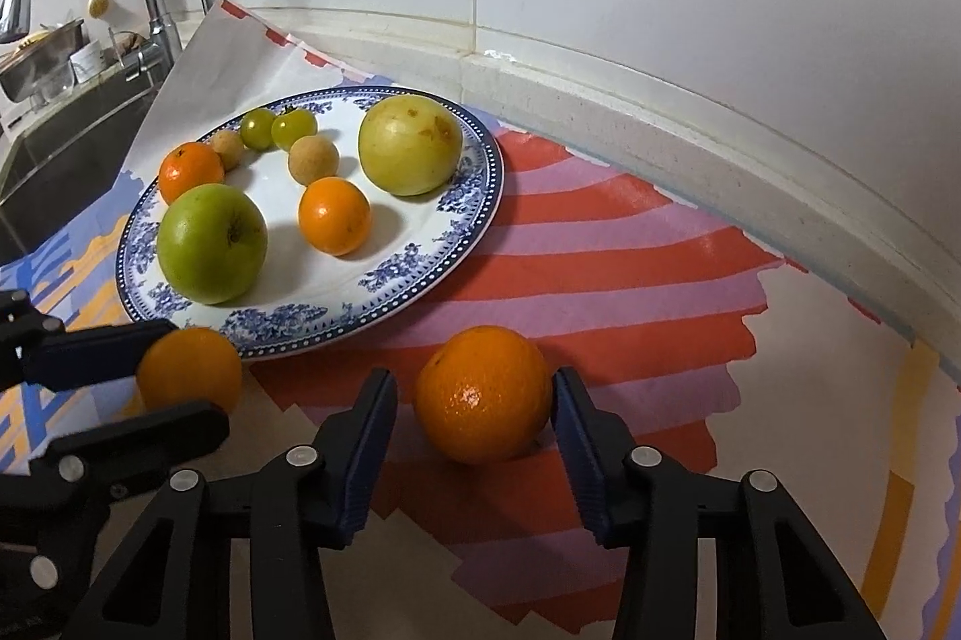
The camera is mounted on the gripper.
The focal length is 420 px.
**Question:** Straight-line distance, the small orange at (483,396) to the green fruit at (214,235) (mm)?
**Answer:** Roughly 113mm

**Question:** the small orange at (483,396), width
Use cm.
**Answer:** Roughly 3.5cm

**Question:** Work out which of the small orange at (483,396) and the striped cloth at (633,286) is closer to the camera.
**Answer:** The small orange

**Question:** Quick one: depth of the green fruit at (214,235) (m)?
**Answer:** Roughly 0.132m

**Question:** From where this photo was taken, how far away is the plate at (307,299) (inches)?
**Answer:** Roughly 5.9in

